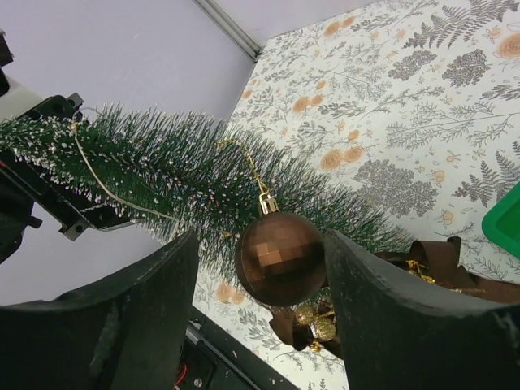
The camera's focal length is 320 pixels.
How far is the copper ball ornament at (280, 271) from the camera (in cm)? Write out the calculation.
Physical span ~ 4.6 cm
Edge pixels: (276, 212), (283, 305)
Apparent span = sqrt((283 - 276)**2 + (305 - 212)**2) = 93 px
Depth = focal length * physical span / apparent span = 320 * 4.6 / 93 = 15.8 cm
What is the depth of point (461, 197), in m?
0.379
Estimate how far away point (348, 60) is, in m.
0.627
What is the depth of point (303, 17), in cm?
76.4
